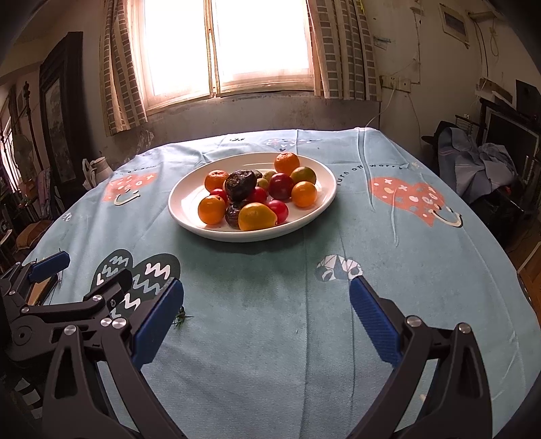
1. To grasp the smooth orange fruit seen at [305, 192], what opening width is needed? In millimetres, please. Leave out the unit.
35
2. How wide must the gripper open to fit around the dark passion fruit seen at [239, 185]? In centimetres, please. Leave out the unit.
4.4
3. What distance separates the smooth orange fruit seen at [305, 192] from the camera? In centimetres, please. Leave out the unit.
27.0
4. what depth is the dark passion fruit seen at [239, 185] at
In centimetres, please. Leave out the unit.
26.3
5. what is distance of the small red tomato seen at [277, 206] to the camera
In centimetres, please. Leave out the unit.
24.9
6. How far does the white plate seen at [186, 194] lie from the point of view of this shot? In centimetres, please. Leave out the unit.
32.6
